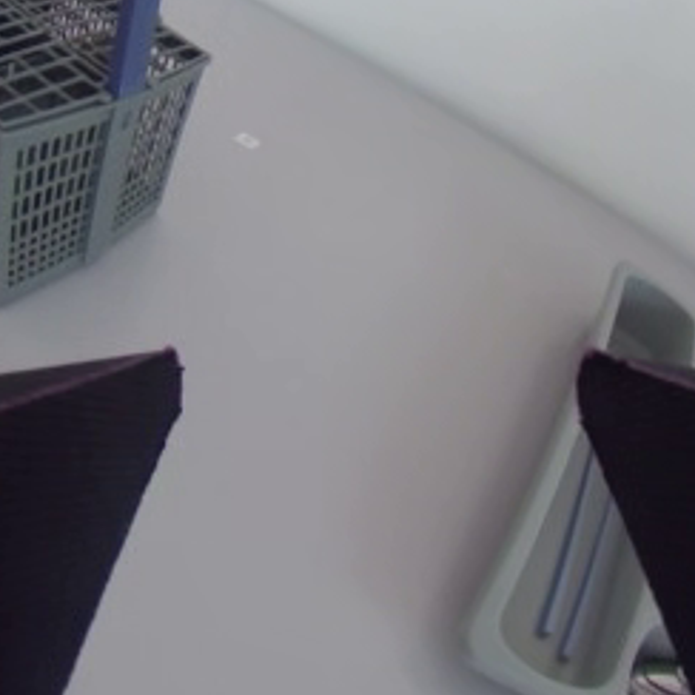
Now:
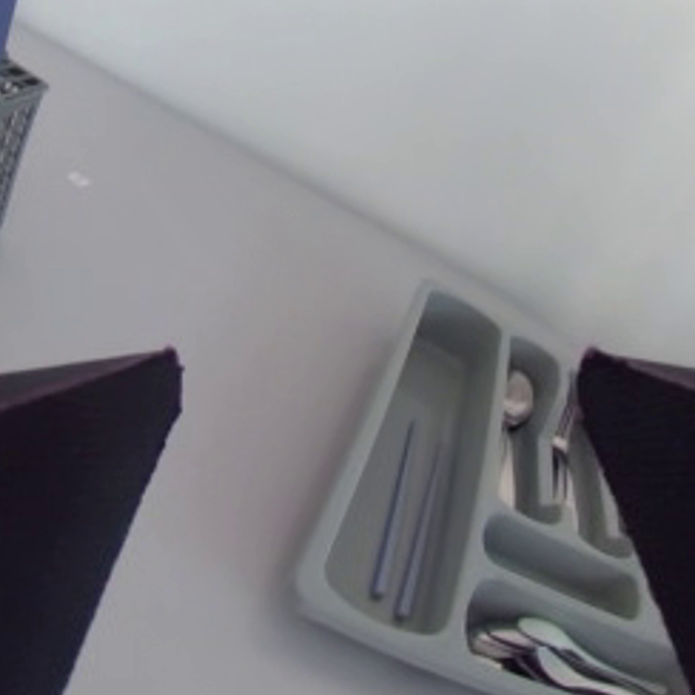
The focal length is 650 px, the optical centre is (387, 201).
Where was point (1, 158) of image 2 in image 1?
[158, 137]
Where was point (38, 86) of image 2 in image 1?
[199, 59]
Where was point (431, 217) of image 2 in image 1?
[623, 182]
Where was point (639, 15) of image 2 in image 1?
out of view
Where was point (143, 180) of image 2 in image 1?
[319, 142]
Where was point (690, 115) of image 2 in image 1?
out of view
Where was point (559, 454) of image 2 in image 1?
out of view
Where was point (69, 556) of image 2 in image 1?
on the gripper
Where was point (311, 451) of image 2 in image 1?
[493, 467]
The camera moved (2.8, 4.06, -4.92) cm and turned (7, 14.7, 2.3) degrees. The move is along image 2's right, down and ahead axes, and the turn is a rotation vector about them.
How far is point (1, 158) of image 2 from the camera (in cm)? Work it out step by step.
Same point in image 1: (158, 137)
Lens distortion: too large to triangulate
Depth by eye ≈ 36.0 cm
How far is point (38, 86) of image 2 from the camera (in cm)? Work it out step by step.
Same point in image 1: (199, 59)
Lens distortion: too large to triangulate
Depth by eye ≈ 36.1 cm
